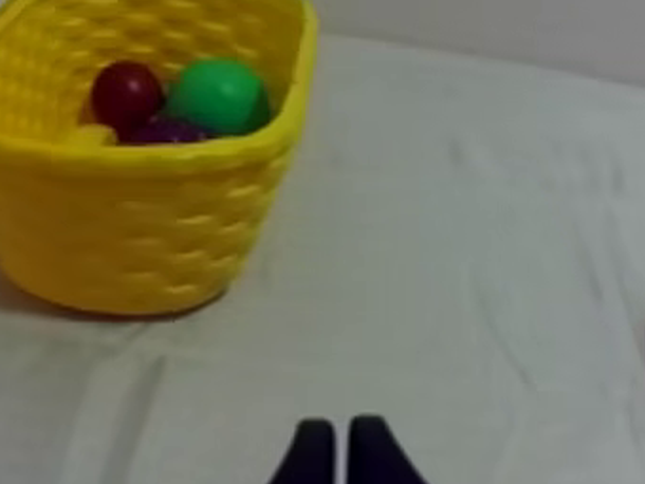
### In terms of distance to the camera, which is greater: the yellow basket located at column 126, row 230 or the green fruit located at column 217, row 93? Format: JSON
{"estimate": "green fruit"}

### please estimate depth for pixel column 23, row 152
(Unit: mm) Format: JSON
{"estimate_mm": 273}

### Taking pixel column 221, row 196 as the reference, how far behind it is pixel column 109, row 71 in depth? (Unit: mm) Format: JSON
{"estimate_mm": 149}

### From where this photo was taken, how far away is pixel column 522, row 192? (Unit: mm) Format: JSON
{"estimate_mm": 485}

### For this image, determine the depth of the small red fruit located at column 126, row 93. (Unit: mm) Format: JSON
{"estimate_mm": 449}

